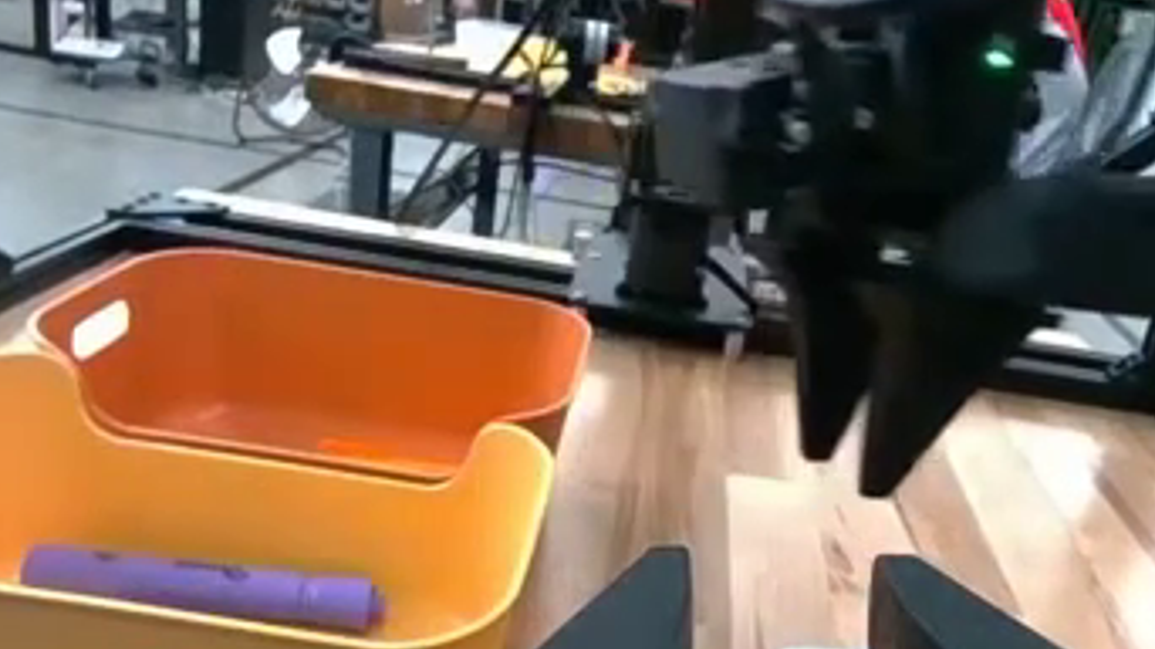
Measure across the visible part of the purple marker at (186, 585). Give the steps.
Actual size ≈ 11.6 cm
Edges: (21, 567), (383, 608)
Apparent size = √((383 − 21)² + (608 − 567)²) = 364 px
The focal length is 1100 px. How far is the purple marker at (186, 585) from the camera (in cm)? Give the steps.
Depth = focal length × actual size / apparent size = 1100 × 11.6 / 364 = 35.1 cm
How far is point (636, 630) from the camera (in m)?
0.085
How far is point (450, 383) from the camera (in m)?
0.553
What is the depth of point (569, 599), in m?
0.455
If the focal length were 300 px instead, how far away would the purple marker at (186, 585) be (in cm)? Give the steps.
Depth = focal length × actual size / apparent size = 300 × 11.6 / 364 = 9.6 cm
